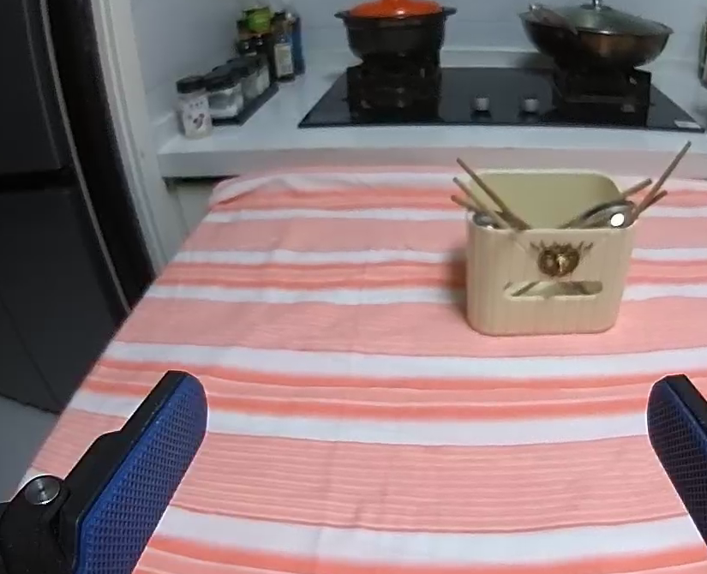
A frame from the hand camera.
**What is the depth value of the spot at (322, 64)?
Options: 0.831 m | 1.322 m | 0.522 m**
1.322 m

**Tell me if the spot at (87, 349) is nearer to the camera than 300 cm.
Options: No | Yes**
Yes

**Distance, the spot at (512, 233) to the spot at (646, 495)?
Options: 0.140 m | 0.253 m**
0.253 m

